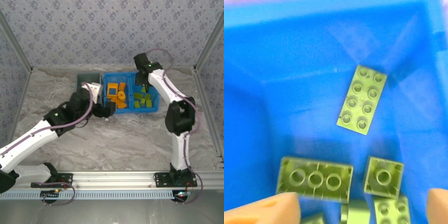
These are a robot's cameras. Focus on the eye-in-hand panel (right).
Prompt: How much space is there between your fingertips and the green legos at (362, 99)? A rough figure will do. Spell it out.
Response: fourteen centimetres

